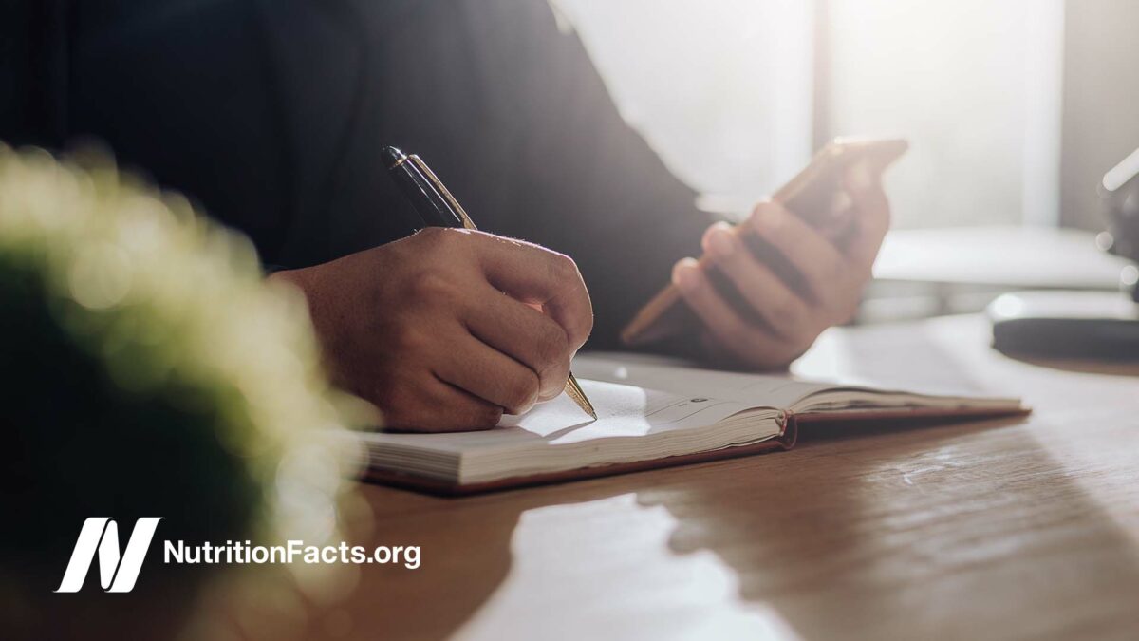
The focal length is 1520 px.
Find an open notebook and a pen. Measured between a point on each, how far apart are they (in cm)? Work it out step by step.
Open notebook: at (643, 424), depth ≈ 53.4 cm
Pen: at (446, 216), depth ≈ 57.5 cm
Offset in the image plane ≈ 10.5 cm
Depth offset = 57.5 - 53.4 = 4.1 cm
Distance = sqrt(offset in the image plane^2 + depth offset^2) = sqrt(10.5^2 + 4.1^2) = 11.3 cm
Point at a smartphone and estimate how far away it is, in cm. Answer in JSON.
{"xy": [798, 199], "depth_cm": 72.4}
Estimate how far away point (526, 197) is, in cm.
98.9
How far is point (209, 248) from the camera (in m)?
0.350
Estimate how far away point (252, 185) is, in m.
0.819
